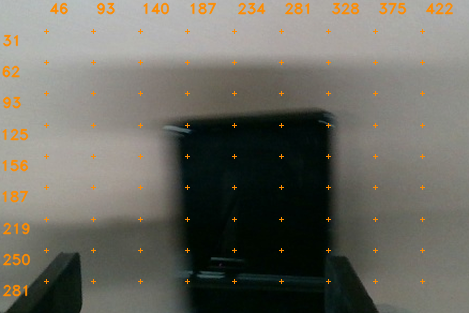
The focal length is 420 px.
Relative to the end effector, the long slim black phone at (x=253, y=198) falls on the right.
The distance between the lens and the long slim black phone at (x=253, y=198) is 16.9 cm.
